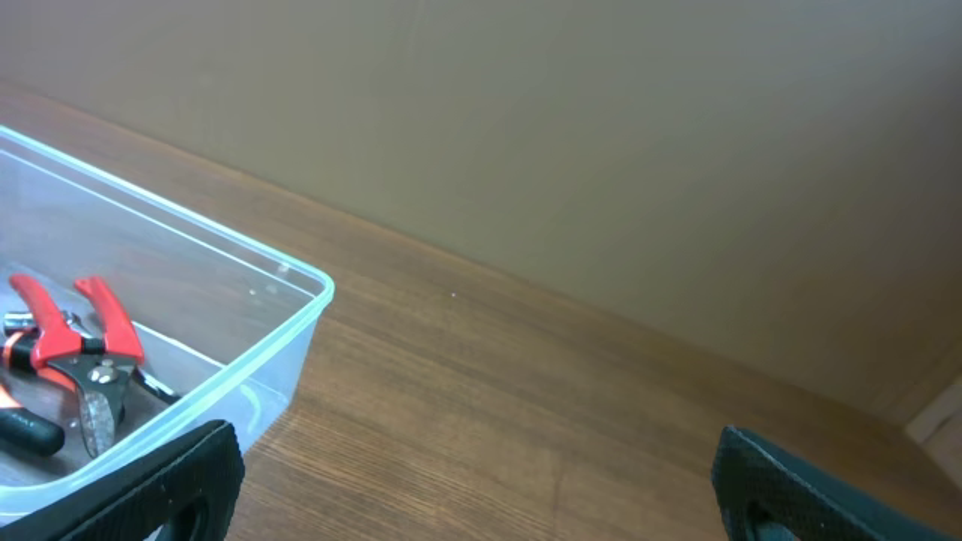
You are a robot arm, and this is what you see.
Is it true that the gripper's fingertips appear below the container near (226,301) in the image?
yes
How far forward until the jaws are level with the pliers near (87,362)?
around 15.1cm
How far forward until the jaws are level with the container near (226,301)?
around 21.5cm
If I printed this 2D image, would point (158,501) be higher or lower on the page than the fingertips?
lower
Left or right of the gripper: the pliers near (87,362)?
left
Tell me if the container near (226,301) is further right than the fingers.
no
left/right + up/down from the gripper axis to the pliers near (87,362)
left: 21.9cm, down: 8.9cm
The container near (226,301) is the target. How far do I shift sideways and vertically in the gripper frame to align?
left: 17.0cm, down: 8.4cm
